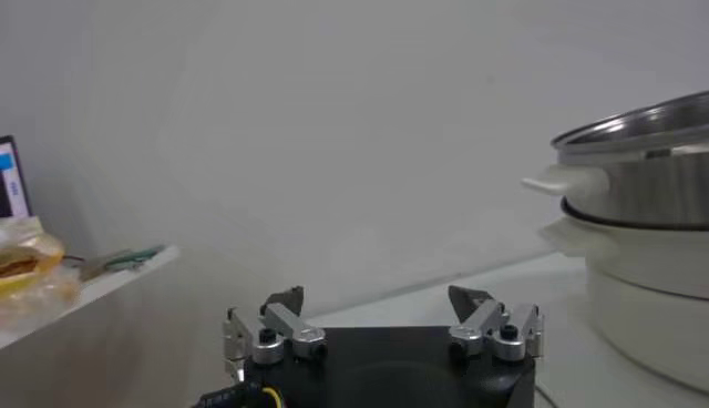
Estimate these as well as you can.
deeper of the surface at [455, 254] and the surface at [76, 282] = surface at [455, 254]
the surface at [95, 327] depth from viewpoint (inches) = 28.7
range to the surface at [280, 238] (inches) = 26.8
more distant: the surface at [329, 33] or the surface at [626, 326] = surface at [329, 33]
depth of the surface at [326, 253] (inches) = 26.7
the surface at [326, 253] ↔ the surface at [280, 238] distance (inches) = 3.5
